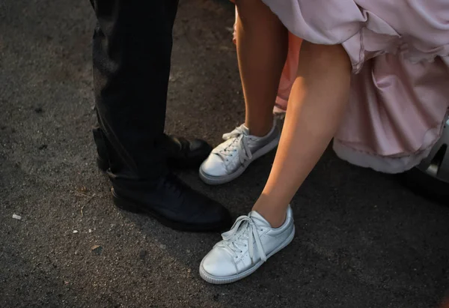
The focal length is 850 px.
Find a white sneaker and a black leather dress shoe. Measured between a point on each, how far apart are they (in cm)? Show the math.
White sneaker: pixel (245, 248), depth ~ 178.6 cm
Black leather dress shoe: pixel (173, 205), depth ~ 186.3 cm
Gap in the image plane ~ 17.8 cm
Depth gap = 186.3 - 178.6 = 7.7 cm
Total distance = sqrt(gap in the image plane**2 + depth gap**2) = sqrt(17.8**2 + 7.7**2) = 19.4 cm
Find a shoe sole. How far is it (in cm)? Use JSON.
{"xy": [164, 219], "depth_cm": 187.6}
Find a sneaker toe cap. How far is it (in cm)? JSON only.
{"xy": [219, 263], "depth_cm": 177.2}
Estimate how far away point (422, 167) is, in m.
1.94
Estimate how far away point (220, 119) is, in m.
2.18
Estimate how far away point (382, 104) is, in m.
1.83
